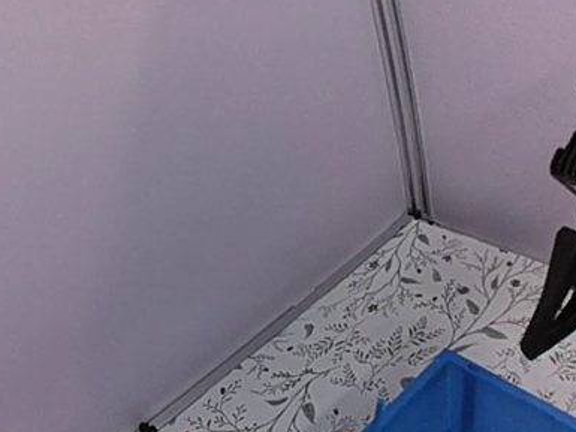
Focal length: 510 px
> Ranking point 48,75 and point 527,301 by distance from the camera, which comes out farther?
point 527,301
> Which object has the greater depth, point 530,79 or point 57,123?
point 530,79
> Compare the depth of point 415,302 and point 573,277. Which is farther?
point 415,302
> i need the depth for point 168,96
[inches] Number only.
20.7
